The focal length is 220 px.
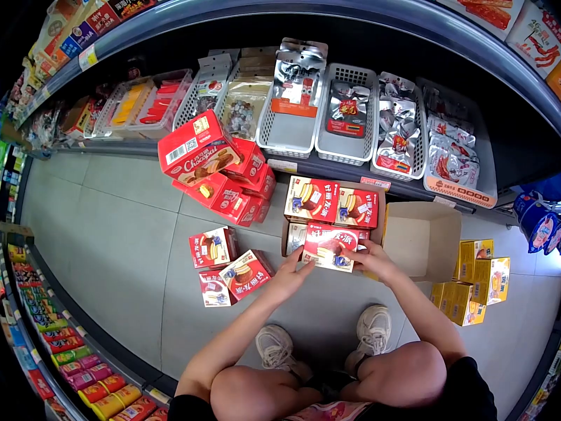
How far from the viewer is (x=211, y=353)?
261mm

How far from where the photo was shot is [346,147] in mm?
469

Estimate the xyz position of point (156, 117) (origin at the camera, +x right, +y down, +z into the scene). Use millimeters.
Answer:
(-344, -255, 486)

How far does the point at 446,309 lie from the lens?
1.365 ft

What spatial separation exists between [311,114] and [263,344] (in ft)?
2.02

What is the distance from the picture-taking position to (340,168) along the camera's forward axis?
47.2cm

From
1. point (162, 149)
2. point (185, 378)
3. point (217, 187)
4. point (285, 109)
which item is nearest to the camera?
point (185, 378)

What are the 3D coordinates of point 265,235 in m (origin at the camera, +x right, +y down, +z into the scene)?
(-0.044, 0.076, 0.651)

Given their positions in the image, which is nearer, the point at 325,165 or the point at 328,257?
the point at 328,257

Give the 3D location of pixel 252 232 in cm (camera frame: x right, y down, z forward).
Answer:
(-8.6, 6.6, 64.8)

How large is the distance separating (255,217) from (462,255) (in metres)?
0.57

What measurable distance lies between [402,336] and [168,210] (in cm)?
87.9

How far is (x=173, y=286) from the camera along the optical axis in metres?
0.65

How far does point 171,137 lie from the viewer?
314mm

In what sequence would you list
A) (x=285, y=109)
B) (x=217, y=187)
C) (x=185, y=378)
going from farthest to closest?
(x=285, y=109), (x=217, y=187), (x=185, y=378)

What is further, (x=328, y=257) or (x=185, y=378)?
(x=328, y=257)

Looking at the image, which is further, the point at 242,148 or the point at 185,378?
the point at 242,148

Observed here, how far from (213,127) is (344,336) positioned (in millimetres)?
612

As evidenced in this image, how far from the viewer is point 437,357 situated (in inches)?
6.79

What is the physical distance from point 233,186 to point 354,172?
26.8cm

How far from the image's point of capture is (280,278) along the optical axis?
1.132 feet

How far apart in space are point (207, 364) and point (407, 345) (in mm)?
289

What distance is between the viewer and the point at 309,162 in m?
0.49
